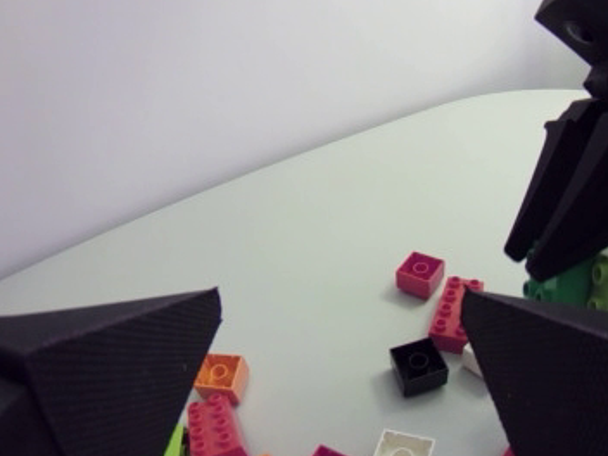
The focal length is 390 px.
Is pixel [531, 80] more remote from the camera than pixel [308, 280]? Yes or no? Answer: yes
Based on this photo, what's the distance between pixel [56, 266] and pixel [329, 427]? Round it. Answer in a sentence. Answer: Measured in 3D, the distance from pixel [56, 266] to pixel [329, 427] is 43 centimetres.
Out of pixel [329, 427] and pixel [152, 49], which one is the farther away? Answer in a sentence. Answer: Given pixel [329, 427] and pixel [152, 49], the farther one from the lens is pixel [152, 49].
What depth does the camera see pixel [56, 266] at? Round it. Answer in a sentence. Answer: The depth at pixel [56, 266] is 46 centimetres.
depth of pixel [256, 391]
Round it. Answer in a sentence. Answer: Relative to the camera, pixel [256, 391] sits at a depth of 27 centimetres.
